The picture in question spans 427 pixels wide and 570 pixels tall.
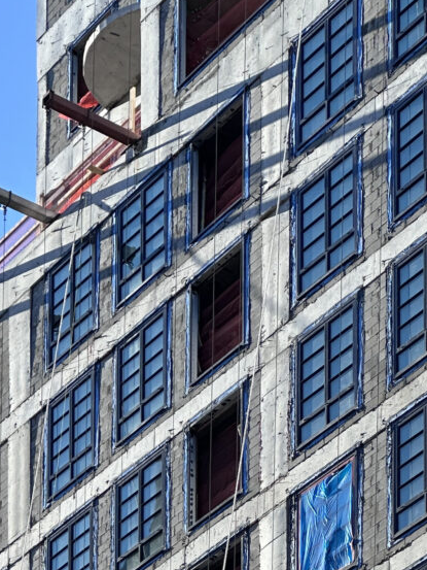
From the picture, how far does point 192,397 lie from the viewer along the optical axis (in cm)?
7308

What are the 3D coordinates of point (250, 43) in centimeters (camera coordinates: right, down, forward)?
(105, -684, 7468)

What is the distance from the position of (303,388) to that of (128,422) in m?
9.12

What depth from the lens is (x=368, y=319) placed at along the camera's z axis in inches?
2609

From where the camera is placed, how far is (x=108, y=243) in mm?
79448

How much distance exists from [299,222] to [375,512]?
9680mm

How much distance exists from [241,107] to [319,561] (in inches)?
595

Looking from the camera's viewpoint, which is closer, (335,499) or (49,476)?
(335,499)

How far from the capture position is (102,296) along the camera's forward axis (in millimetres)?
78986

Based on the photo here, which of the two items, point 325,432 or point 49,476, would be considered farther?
point 49,476

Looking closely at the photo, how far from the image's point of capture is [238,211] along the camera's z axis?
73.2m

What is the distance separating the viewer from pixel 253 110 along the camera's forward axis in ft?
242

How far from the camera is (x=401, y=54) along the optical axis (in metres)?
67.7

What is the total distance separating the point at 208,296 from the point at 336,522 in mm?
11896

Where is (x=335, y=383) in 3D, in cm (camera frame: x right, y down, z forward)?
(312, 252, 6693)

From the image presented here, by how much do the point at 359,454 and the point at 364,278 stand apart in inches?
181

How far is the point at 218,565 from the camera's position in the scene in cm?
7065

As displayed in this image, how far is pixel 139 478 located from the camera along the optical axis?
74666mm

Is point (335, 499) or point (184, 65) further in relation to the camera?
point (184, 65)

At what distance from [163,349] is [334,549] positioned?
12.0 metres

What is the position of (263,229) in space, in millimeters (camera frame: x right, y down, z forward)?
(1380, -1521, 71914)
